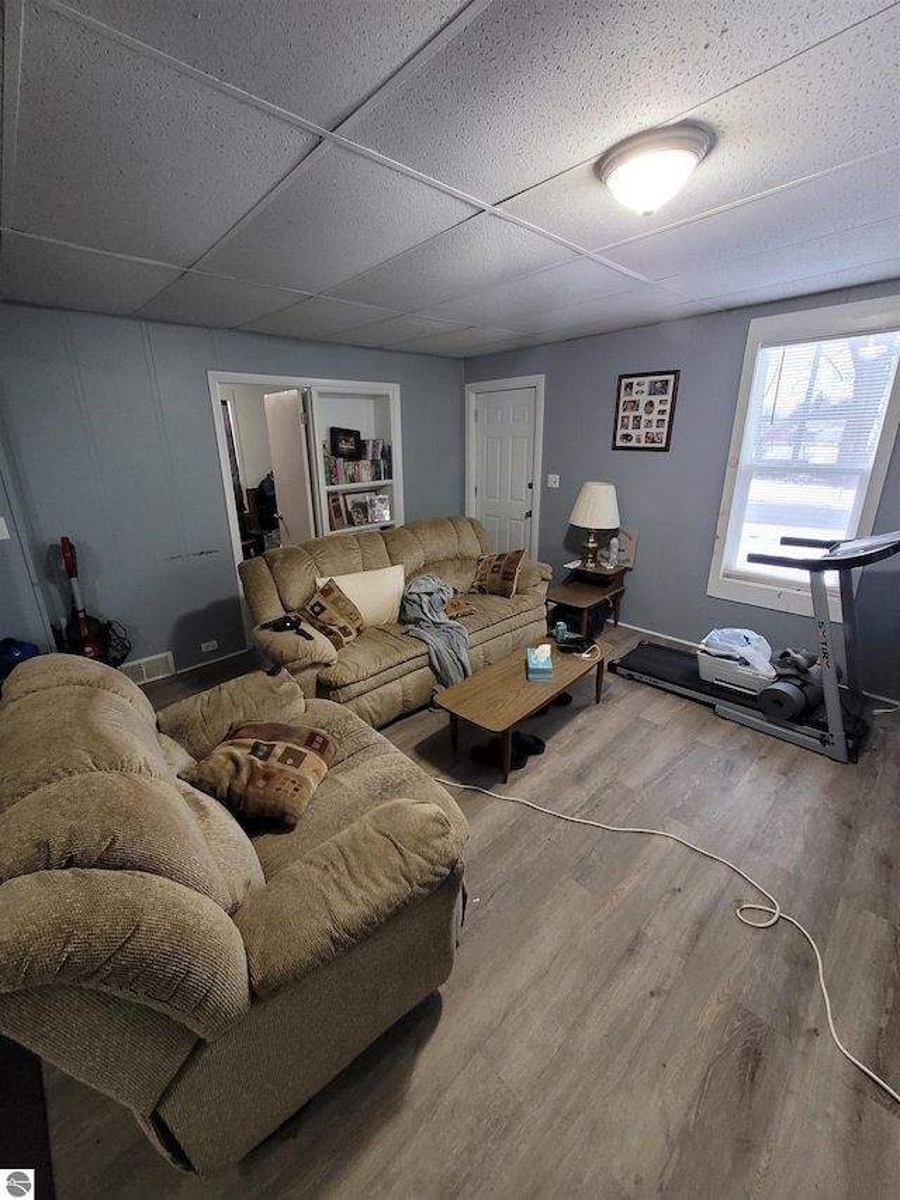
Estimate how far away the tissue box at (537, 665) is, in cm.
259.0
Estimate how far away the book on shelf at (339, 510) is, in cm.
425.0
